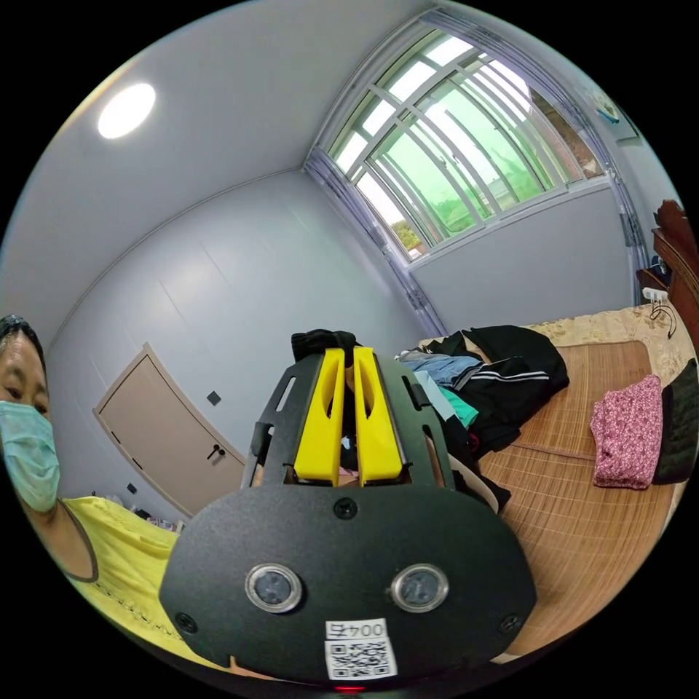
Which is closer to where the photo was taken from, the point at [513, 401] or the point at [352, 281]? Answer in JSON.
Answer:
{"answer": "point at [513, 401]"}
Camera distance of the point at [461, 278]? [feet] Answer in JSON.
Answer:
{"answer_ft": 7.6}
Which sits in front relative to the camera, the point at [274, 310] or the point at [336, 227]? Answer in JSON.
Answer:
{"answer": "point at [274, 310]"}
If I'm looking through this camera, how far away is the point at [240, 192]? [feet] Answer in JSON.
Answer:
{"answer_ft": 6.9}
depth of the point at [253, 218]
[feet] Answer in JSON.
Answer:
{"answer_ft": 7.2}
